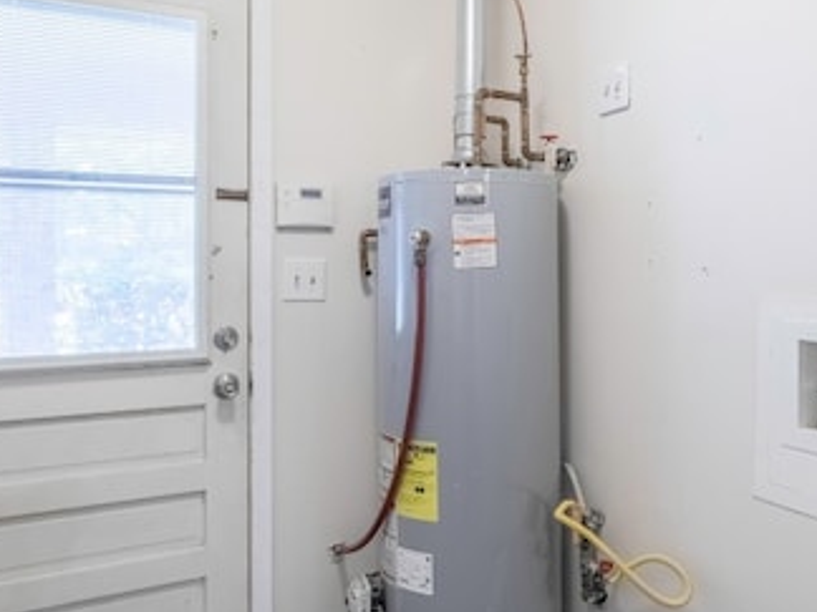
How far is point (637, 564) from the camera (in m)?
1.781
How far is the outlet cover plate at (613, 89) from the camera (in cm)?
193.2
